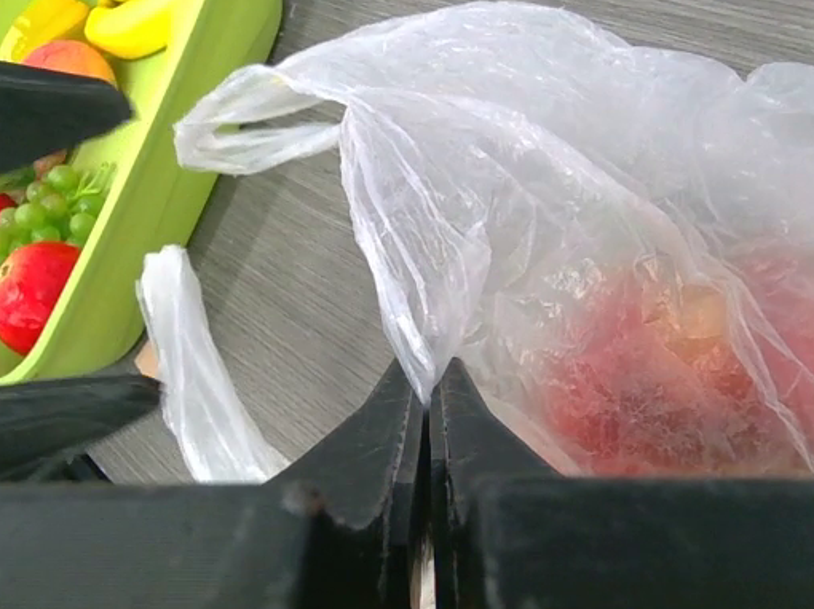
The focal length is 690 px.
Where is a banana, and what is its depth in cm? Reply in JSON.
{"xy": [128, 29], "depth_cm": 50.0}
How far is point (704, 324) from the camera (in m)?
0.22
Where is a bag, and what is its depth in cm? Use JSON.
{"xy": [762, 273], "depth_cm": 23.5}
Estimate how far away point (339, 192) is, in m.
0.41
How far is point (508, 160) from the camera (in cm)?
17.6
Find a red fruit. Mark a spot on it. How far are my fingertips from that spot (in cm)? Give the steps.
Where the fingertips would meet: at (425, 369), depth ~ 14.9 cm
Red fruit: at (24, 289), depth ~ 42.2 cm
Forward = object depth - fingertip depth = 42.2 - 14.9 = 27.3 cm
Right of the fingertips ~ -25.2 cm
Down from the fingertips ~ -1.8 cm
Straight-line distance = sqrt(forward**2 + right**2 + down**2) = sqrt(27.3**2 + (-25.2)**2 + (-1.8)**2) = 37.2 cm
